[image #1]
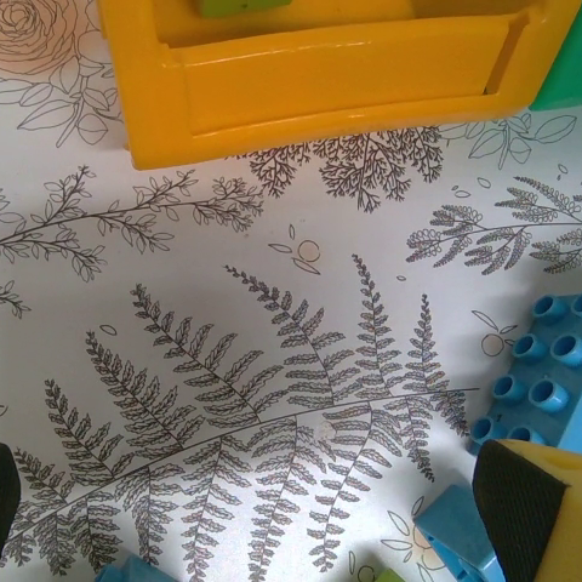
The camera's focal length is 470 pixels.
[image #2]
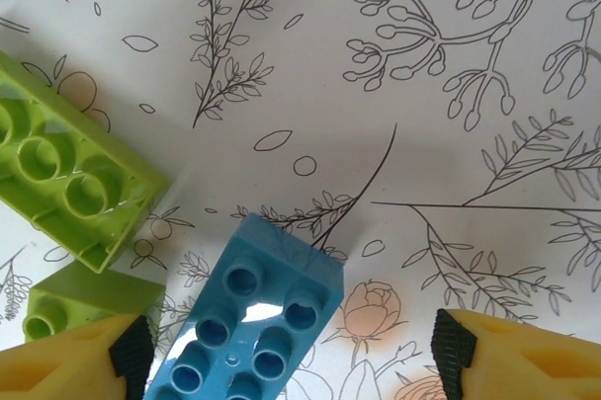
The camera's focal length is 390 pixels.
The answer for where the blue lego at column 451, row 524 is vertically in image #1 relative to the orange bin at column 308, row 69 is down.
